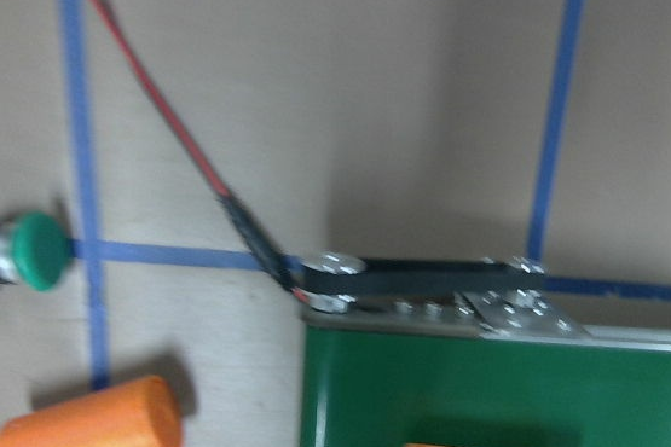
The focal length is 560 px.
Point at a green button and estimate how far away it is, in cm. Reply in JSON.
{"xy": [41, 255], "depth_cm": 26.4}
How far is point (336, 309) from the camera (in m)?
0.245
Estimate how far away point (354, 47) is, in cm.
27.8
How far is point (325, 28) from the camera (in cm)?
27.4
